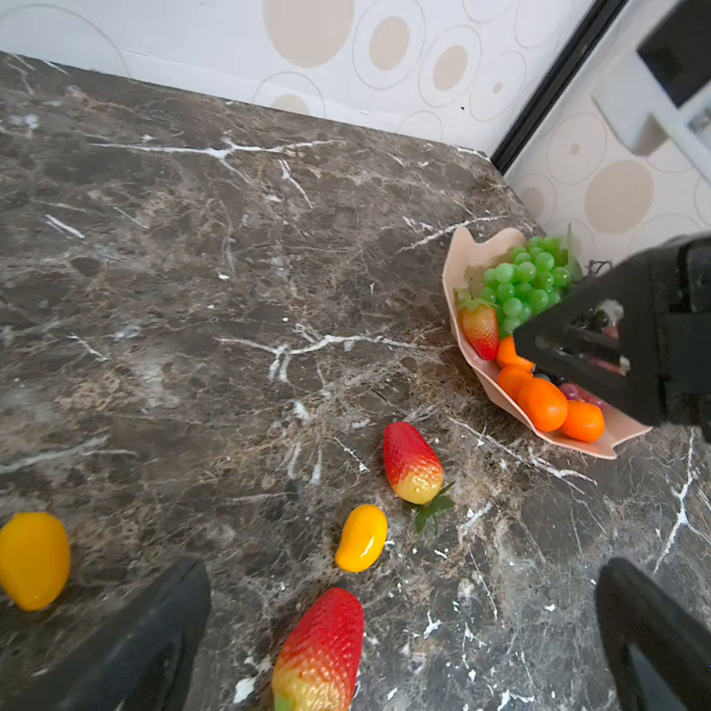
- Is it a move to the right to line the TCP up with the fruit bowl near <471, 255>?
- yes
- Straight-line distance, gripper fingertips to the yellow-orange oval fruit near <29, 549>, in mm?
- 178 millimeters in a straight line.
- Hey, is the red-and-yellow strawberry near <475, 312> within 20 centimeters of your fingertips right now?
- no
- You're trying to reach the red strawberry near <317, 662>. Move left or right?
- Easy: left.
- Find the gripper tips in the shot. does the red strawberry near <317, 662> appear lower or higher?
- The red strawberry near <317, 662> is lower in the shot.
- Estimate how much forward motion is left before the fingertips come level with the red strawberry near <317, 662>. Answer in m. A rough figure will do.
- It's 0.05 meters.
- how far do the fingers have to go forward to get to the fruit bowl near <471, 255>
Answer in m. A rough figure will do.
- 0.36 meters along the approach axis.
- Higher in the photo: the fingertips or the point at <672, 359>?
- The point at <672, 359> is higher in the photo.
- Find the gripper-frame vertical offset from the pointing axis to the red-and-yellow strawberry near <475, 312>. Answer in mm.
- Move the gripper 48 millimeters down.
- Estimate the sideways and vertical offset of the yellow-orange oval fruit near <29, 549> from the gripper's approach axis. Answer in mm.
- It's 158 millimeters left and 58 millimeters down in the gripper's frame.
